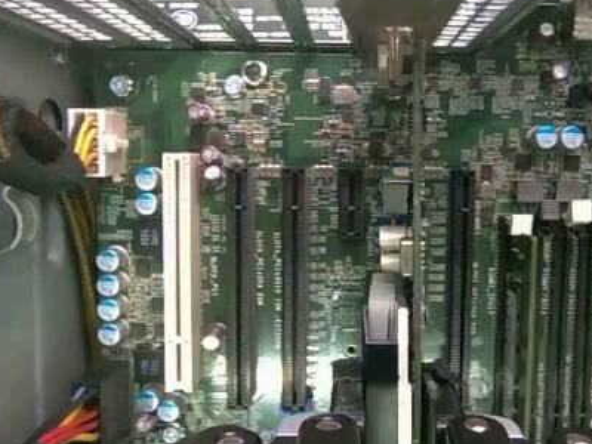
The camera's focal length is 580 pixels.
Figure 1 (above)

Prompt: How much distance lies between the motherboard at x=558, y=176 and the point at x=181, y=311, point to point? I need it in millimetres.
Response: 148 millimeters

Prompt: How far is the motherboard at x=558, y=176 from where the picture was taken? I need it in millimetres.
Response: 210 millimeters

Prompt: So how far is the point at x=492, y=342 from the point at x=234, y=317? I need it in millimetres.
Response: 98 millimeters

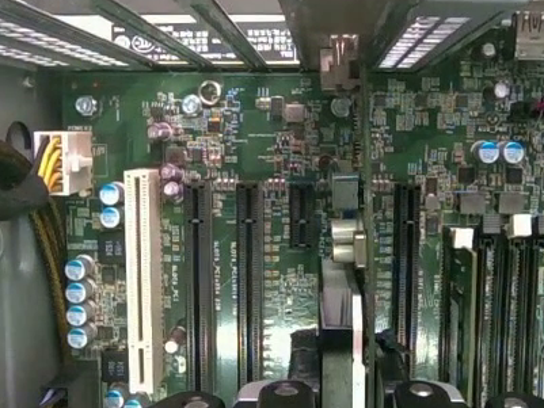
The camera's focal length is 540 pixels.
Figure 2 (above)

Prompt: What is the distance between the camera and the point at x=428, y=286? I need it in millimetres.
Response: 210 millimeters

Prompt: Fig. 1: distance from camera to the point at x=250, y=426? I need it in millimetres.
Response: 229 millimeters

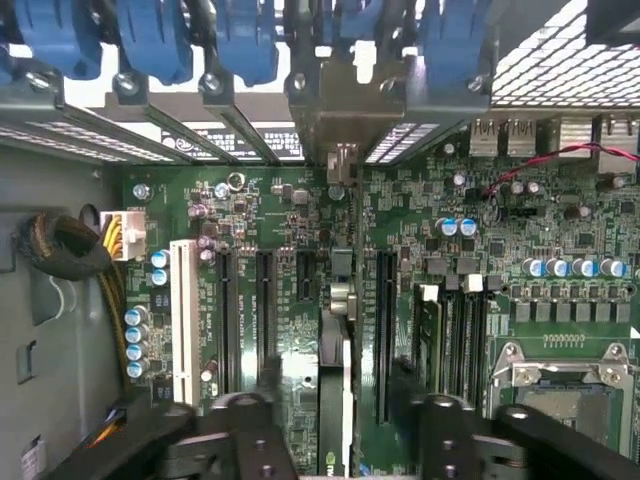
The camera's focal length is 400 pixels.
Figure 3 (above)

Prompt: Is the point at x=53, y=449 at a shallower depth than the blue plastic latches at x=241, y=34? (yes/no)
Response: no

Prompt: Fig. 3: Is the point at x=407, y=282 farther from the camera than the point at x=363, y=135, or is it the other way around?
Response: the point at x=407, y=282

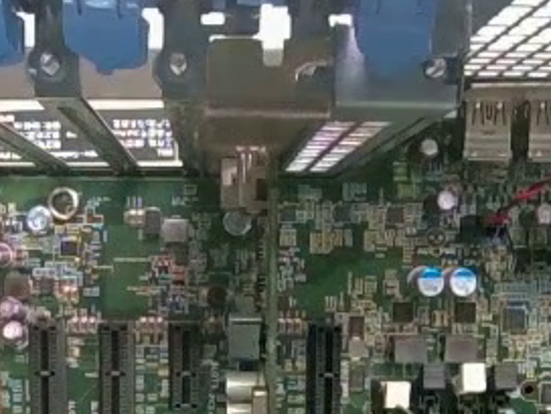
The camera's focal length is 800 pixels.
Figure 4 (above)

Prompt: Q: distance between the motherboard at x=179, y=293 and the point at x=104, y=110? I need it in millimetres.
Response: 99 millimeters

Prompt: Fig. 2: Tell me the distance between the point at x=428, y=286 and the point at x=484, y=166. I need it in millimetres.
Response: 53 millimeters

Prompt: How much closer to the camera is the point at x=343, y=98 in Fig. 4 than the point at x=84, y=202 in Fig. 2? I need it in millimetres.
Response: 86 millimeters

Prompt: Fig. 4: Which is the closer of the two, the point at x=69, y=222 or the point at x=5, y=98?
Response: the point at x=5, y=98

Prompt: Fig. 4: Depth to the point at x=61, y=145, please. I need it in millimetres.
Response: 188 millimeters

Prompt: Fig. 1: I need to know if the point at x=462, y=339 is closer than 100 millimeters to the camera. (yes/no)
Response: no

